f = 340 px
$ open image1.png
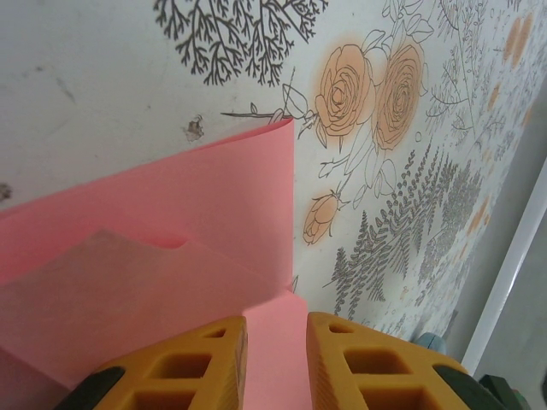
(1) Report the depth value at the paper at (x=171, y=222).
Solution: Looks like 6.6 centimeters.
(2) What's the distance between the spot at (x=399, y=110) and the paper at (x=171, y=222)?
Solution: Around 10.3 centimeters.
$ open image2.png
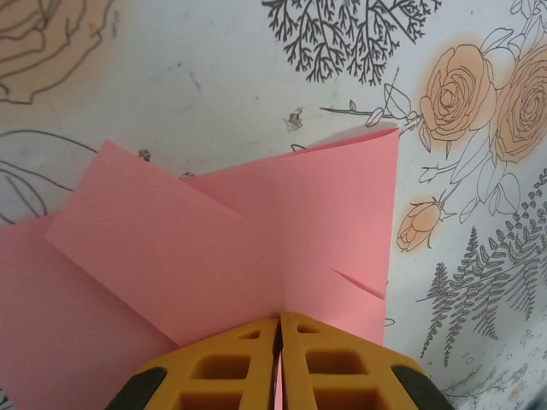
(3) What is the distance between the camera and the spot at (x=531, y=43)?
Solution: 10.1 centimeters.
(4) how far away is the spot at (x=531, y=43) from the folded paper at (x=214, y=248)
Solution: roughly 11.2 centimeters
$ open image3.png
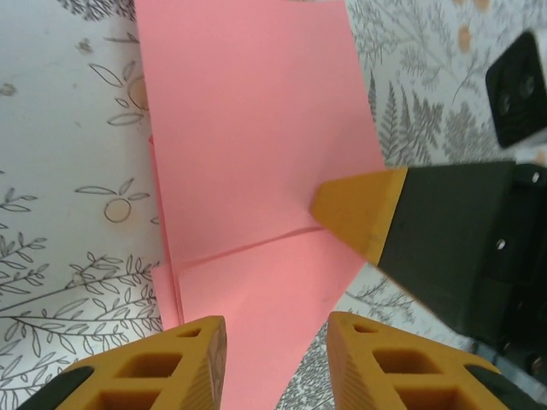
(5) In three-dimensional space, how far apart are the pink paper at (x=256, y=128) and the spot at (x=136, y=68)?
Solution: Around 4.9 centimeters, point to point.
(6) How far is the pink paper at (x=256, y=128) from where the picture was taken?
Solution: I'd say 13.8 centimeters.
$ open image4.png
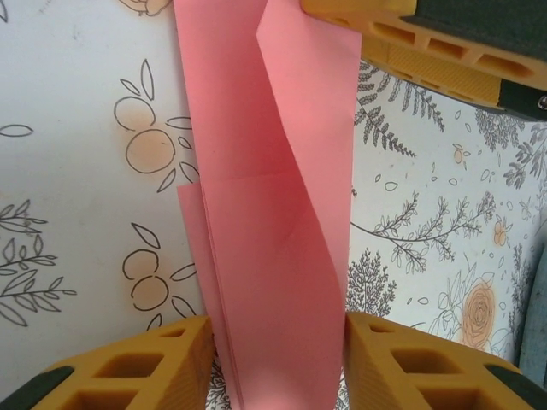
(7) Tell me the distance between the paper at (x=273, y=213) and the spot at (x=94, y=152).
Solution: They're about 4.7 centimeters apart.
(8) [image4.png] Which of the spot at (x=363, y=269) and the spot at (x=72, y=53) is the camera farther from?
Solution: The spot at (x=363, y=269) is further away.
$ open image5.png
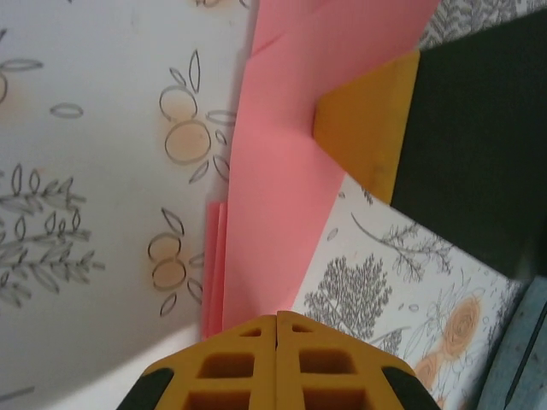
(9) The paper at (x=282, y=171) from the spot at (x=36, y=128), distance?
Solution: About 6.5 centimeters, straight-line.
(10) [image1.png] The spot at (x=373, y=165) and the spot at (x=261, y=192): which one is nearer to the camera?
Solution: Looks like the spot at (x=261, y=192).
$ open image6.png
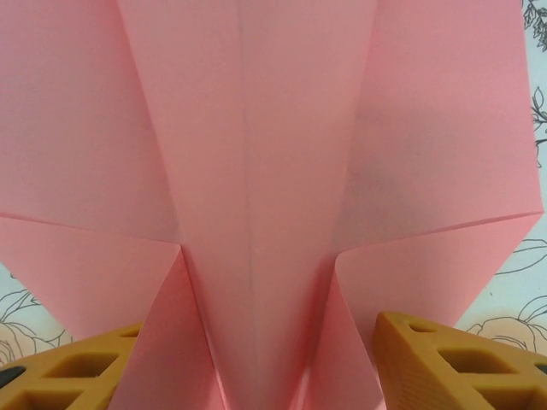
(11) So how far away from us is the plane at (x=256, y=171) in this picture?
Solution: About 8.0 centimeters from the camera.
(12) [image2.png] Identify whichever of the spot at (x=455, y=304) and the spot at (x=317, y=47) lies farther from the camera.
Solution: That would be the spot at (x=455, y=304).
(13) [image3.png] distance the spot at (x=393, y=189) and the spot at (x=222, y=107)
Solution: Best guess: 7.0 centimeters.
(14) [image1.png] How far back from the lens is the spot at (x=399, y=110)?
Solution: Estimated at 13.0 centimeters.
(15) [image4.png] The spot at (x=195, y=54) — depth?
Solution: It's 9.0 centimeters away.
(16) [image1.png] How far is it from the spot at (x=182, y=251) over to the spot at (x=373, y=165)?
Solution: The distance is about 8.6 centimeters.
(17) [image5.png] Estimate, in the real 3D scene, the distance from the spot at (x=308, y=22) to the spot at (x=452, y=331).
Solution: approx 18.6 centimeters
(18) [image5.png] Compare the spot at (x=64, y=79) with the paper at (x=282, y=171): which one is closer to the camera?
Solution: The spot at (x=64, y=79) is nearer the lens.
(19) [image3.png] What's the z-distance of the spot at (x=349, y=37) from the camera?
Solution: 16.6 centimeters or so.
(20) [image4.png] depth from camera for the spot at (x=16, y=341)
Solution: I'd estimate 7.2 centimeters.
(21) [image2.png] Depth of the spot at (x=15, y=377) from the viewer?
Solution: It's roughly 6.3 centimeters from the lens.
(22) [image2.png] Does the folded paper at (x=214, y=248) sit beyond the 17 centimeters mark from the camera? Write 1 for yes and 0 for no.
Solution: 0
